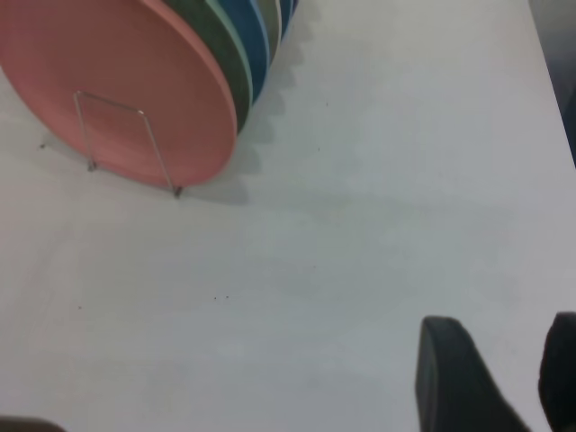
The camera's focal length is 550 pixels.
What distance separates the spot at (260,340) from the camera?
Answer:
roughly 434 mm
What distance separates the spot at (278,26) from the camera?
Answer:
roughly 467 mm
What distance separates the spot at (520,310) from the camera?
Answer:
roughly 461 mm
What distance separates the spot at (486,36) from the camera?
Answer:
roughly 637 mm
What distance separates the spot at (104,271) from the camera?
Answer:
roughly 458 mm
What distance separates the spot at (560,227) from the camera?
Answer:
roughly 505 mm
